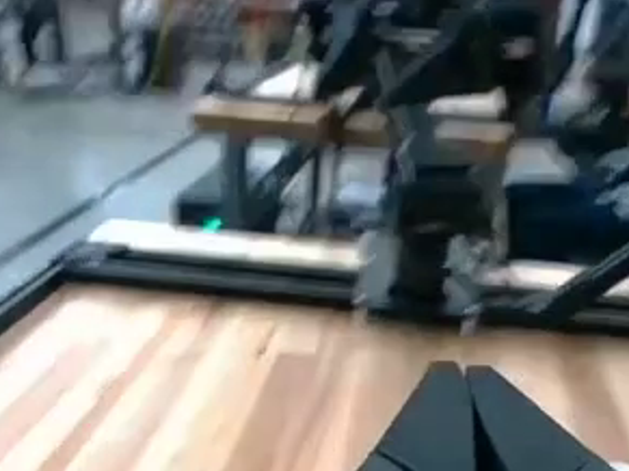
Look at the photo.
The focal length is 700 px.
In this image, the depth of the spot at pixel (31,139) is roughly 474.3 centimeters.
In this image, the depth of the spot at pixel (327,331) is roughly 67.2 centimeters.
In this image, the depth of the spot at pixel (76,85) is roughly 547.8 centimeters.
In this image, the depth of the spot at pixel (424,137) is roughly 66.1 centimeters.
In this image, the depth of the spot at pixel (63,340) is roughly 64.9 centimeters.
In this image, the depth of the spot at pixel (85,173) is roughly 411.3 centimeters.
